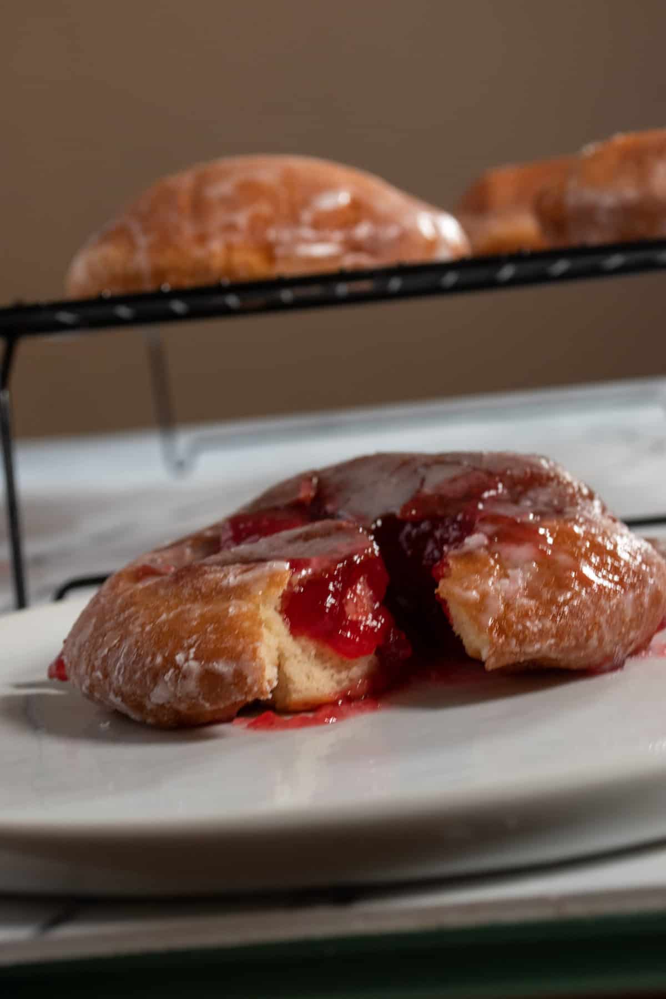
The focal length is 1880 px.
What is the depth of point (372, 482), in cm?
28.3
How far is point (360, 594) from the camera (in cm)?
26.2
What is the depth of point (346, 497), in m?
0.283
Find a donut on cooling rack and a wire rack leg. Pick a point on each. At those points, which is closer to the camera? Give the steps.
Donut on cooling rack: at (258, 228), depth: about 44.9 cm
Wire rack leg: at (164, 400), depth: about 69.0 cm
Comparison: 44.9 < 69.0
Closer: donut on cooling rack
